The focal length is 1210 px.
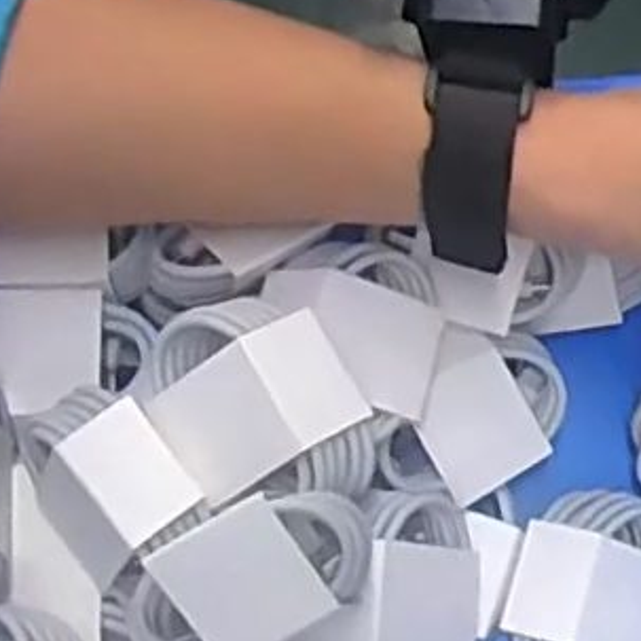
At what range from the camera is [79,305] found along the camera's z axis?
1.232 ft

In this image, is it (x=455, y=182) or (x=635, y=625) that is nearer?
(x=455, y=182)

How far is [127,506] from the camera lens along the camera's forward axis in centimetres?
32.3

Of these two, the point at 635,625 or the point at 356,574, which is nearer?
the point at 356,574

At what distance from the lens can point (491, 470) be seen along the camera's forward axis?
0.36 metres

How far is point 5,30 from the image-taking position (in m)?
0.32

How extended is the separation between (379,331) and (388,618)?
82 mm

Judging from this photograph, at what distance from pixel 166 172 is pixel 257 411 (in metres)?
0.07

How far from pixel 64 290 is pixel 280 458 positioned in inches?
3.82

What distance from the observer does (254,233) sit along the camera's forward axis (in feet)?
1.19

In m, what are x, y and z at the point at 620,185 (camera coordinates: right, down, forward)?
(0.075, -0.034, 0.300)

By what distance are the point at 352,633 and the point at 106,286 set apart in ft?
0.43

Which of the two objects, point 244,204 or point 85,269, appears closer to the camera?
point 244,204

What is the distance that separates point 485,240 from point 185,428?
97mm

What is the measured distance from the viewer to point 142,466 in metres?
0.33

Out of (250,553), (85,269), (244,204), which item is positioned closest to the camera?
(250,553)

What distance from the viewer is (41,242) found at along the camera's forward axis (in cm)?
37.7

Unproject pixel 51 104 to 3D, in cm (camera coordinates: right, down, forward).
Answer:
(-6.9, -5.5, 32.4)

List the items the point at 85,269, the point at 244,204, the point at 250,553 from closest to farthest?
the point at 250,553 < the point at 244,204 < the point at 85,269

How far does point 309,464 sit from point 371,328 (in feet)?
0.16

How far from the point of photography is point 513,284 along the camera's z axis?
0.36 metres

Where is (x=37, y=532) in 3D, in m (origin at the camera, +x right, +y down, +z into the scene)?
(-0.082, 0.062, 0.358)

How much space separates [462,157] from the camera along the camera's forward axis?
1.025 ft
